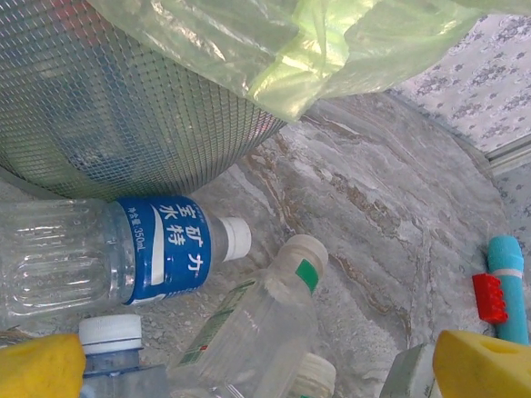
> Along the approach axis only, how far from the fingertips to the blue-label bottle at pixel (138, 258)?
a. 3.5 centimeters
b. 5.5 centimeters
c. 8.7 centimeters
c.
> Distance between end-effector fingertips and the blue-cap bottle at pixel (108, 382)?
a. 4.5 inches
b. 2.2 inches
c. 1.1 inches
a.
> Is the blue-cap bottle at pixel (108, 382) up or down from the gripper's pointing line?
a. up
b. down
b.
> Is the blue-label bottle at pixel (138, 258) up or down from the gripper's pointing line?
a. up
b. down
b.
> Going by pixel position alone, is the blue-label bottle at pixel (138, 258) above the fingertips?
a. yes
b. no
a.
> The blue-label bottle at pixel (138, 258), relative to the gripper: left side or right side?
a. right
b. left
b.
